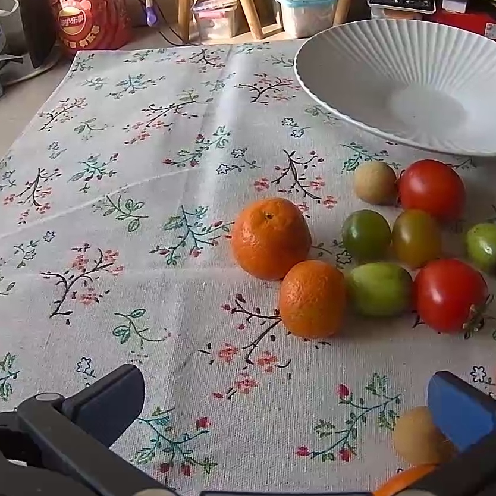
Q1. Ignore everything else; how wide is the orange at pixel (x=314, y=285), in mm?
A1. Somewhere near 30 millimeters.

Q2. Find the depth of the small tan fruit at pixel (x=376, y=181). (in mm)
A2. Its depth is about 252 millimeters.

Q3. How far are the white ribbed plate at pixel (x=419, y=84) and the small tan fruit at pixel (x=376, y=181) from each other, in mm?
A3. My estimate is 146 millimeters.

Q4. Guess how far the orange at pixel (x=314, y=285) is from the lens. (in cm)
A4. 19.4 centimeters or so.

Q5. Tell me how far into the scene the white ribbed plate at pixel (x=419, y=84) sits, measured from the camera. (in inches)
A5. 13.3 inches.

